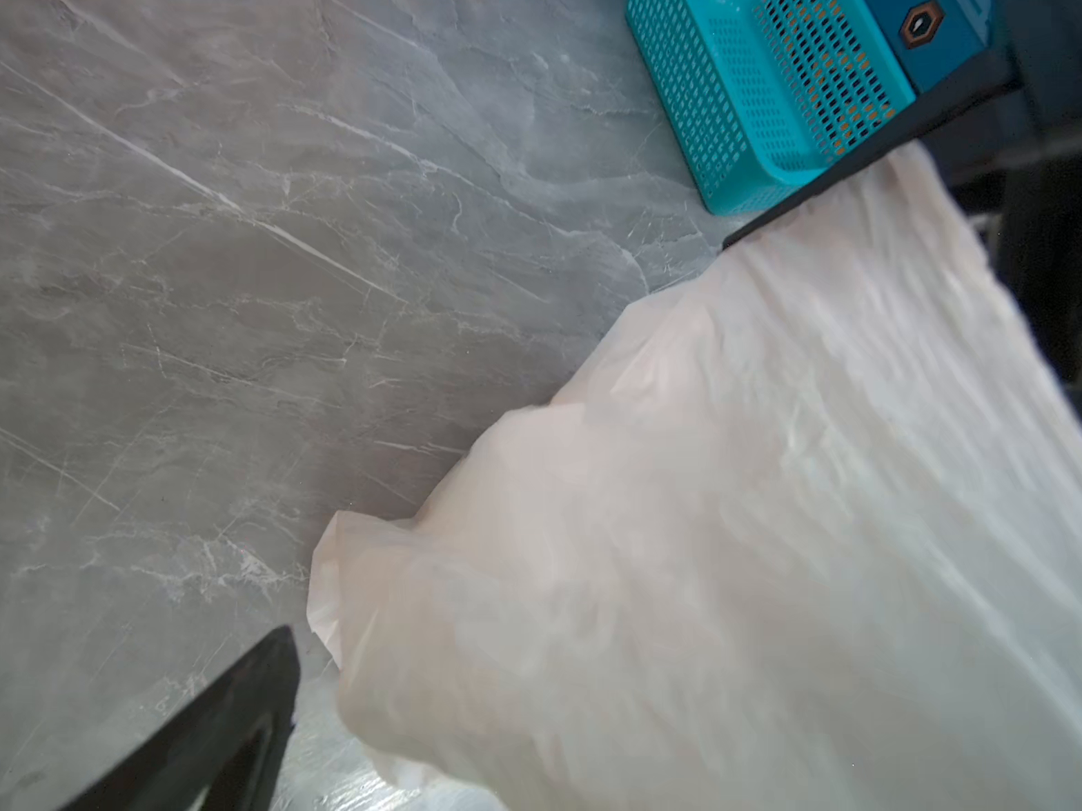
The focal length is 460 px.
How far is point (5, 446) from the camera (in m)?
0.30
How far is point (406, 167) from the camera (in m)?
0.43
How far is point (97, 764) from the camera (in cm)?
27.5
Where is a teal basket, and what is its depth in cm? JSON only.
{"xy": [775, 71], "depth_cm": 61.7}
